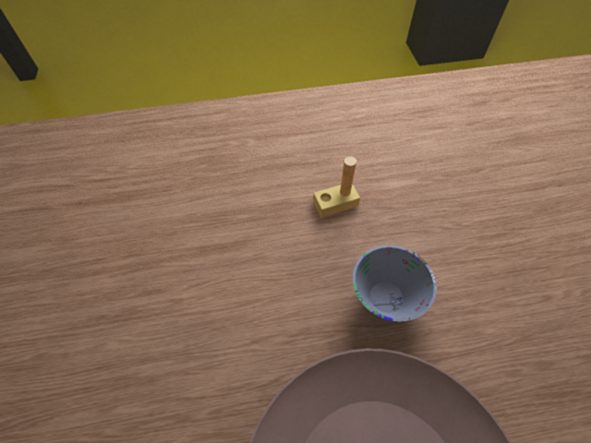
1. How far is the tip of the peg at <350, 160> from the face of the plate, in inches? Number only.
2.6
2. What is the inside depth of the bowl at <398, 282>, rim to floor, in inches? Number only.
1.9
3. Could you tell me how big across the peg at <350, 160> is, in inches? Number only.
0.6
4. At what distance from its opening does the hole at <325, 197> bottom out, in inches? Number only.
0.3
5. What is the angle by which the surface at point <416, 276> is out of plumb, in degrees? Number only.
27
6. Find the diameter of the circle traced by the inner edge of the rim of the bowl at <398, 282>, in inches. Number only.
3.6
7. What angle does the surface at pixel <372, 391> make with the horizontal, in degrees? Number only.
26
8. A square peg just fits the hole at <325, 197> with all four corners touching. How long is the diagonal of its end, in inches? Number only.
0.6
